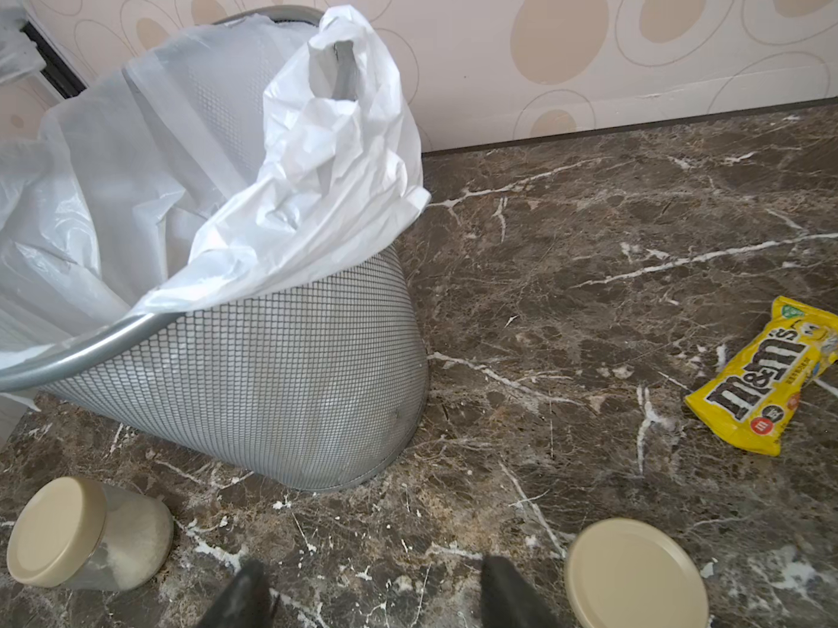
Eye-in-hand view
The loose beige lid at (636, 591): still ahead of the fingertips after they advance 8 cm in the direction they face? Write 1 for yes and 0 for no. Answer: 1
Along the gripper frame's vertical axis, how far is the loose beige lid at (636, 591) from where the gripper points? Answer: Move 16.5 cm down.
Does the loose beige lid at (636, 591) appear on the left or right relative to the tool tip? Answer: That's right.
